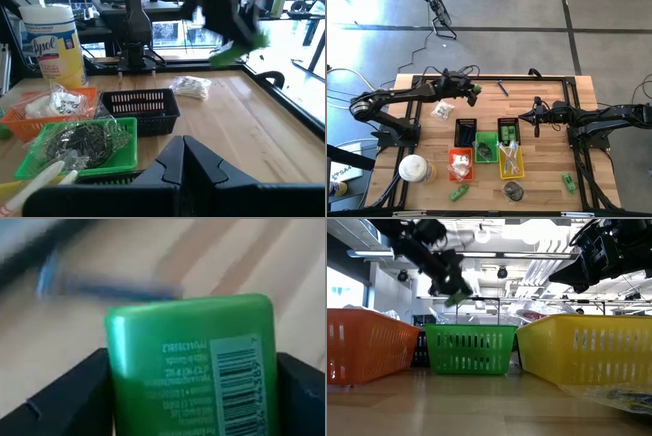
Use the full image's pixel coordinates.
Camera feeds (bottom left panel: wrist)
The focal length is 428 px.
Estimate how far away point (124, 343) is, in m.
0.08
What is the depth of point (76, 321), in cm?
32.8
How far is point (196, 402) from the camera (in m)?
0.08
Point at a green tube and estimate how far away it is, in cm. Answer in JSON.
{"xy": [194, 408], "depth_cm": 8.1}
